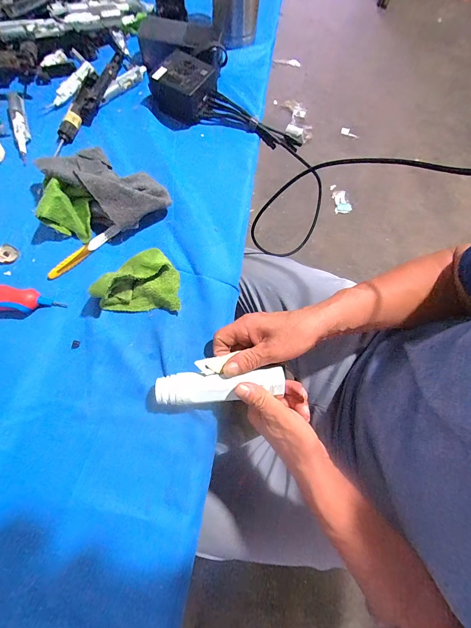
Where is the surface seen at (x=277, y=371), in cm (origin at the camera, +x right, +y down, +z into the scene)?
(4.8, 6.5, 31.7)

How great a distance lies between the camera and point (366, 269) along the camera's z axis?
1067mm

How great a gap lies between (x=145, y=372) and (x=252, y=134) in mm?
395

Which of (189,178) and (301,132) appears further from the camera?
(301,132)

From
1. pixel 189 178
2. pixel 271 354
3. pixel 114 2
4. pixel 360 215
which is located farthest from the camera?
pixel 360 215

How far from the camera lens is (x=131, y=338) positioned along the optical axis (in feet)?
1.132

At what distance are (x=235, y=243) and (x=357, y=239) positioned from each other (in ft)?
2.909

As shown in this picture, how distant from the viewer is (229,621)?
76.6 cm

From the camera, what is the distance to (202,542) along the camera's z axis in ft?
1.326

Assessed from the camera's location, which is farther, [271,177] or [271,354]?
[271,177]

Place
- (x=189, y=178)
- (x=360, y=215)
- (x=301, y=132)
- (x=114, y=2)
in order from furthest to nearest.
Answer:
(x=301, y=132) → (x=360, y=215) → (x=114, y=2) → (x=189, y=178)

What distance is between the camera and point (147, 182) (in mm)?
378

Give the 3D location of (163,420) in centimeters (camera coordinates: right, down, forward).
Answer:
(-8.4, 12.4, 32.4)

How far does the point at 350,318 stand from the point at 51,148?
0.502 metres

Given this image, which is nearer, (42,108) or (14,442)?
(14,442)

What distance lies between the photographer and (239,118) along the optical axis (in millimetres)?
437

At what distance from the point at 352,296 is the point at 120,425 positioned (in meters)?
0.309

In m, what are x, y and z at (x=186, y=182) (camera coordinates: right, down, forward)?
(-0.073, -0.195, 0.412)

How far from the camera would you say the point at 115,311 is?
354mm

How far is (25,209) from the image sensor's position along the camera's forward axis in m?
0.391

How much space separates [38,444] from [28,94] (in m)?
0.533

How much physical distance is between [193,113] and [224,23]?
206mm

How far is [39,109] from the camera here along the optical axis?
1.405ft
